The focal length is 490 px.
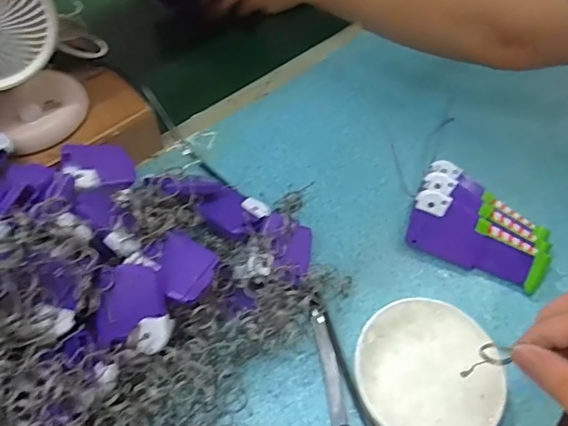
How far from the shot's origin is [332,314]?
0.412 m

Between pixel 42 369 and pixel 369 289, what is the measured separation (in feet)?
0.829

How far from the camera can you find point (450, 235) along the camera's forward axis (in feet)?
1.415

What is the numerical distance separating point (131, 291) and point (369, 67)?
0.406 metres

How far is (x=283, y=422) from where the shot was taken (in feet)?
1.228

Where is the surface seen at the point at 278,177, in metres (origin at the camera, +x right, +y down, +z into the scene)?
(-0.005, -0.037, 0.497)

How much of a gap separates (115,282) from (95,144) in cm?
15.5

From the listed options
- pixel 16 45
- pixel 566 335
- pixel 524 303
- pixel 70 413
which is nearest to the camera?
pixel 566 335

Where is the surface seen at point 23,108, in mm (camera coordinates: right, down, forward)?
(-234, -95, 439)

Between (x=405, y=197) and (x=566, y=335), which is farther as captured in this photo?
(x=405, y=197)

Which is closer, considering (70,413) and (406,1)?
(70,413)

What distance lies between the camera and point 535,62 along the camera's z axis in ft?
1.534

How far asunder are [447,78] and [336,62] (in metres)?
0.138

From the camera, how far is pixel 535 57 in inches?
18.23

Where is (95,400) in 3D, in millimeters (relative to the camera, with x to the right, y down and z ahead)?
(-129, 128, 348)

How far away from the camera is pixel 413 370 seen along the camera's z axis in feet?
1.231

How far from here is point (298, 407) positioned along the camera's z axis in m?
0.380

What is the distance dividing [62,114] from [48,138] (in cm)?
2.9

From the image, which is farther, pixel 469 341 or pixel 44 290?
pixel 469 341

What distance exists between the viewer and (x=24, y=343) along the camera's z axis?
32.7 centimetres

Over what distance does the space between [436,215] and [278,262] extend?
14.5cm

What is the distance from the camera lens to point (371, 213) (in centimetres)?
47.0

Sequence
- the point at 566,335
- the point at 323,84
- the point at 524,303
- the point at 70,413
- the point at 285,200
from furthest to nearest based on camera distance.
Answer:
1. the point at 323,84
2. the point at 285,200
3. the point at 524,303
4. the point at 70,413
5. the point at 566,335
